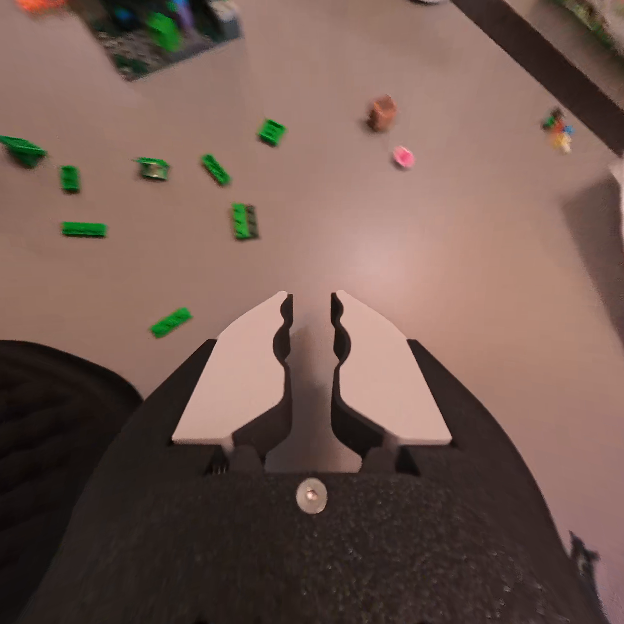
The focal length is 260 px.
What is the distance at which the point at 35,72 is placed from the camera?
0.183m

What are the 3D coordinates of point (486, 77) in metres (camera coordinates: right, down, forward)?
(0.156, -0.209, 0.234)

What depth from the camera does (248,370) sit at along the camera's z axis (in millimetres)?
82

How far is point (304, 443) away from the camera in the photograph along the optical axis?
166mm

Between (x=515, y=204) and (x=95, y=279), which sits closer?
(x=95, y=279)

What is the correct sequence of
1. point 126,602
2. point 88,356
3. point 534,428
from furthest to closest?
point 534,428
point 88,356
point 126,602

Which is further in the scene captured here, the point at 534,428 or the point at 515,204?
the point at 515,204

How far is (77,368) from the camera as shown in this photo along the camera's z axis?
14.8 cm

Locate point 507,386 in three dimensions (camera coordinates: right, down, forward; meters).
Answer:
(0.142, 0.054, 0.190)

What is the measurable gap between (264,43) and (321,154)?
0.348 feet

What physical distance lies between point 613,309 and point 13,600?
414 millimetres

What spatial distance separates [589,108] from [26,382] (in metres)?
0.477

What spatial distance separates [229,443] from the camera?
0.063 m

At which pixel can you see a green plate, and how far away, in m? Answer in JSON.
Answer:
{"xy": [171, 321], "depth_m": 0.163}

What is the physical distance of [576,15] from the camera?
0.844 feet

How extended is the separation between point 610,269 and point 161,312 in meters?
0.350

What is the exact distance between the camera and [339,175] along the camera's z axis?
7.88 inches

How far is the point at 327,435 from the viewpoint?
169 mm
